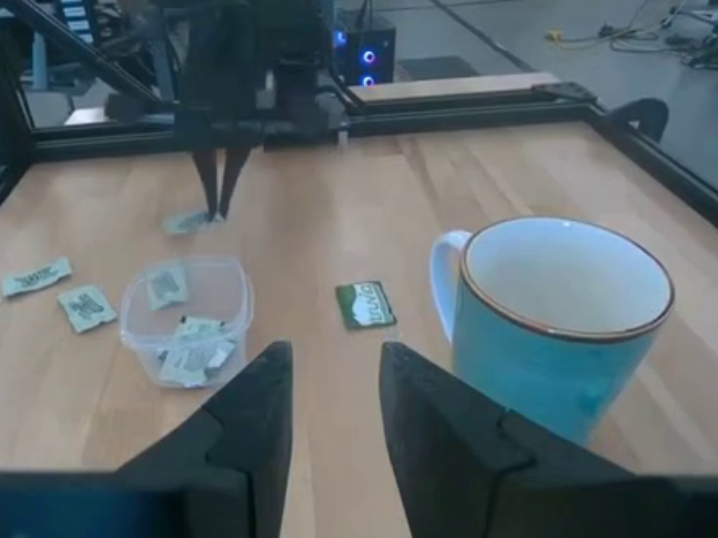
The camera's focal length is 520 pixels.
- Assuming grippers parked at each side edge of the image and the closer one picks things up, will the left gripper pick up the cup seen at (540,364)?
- No
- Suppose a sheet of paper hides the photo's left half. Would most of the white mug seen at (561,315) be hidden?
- No
